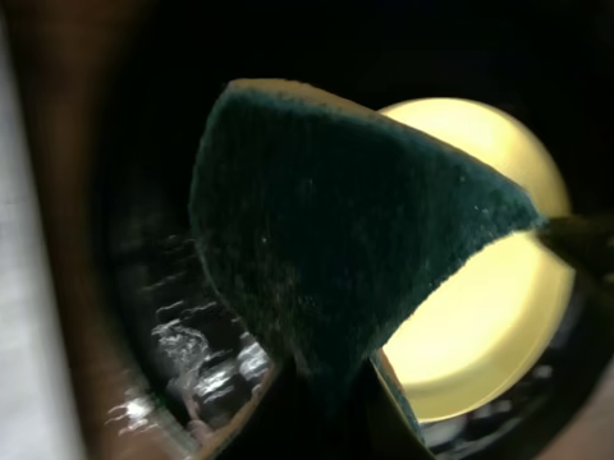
camera to the surface at [489, 335] distance pls
It's roughly 26.2 cm from the lens.
Does the surface at [77, 231] lie beyond 40 cm of the camera? Answer yes or no.
no
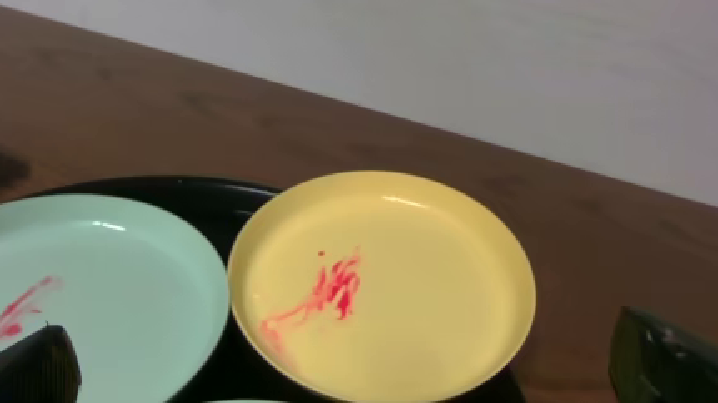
camera to the surface at [440, 9] distance pls
It's roughly 56.2 cm from the lens.
Does the surface at [695, 165] lie beyond 30 cm of the camera? Answer yes or no.
yes
